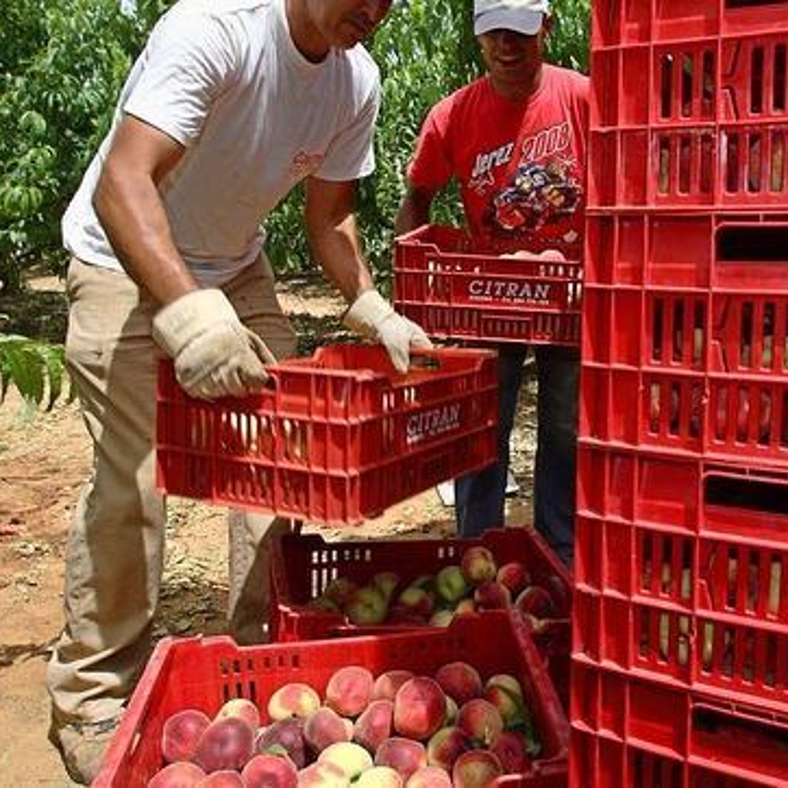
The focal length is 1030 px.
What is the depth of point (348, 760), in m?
1.92
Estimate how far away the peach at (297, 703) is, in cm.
208.0
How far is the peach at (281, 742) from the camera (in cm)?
196.2
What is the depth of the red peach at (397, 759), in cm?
195.0
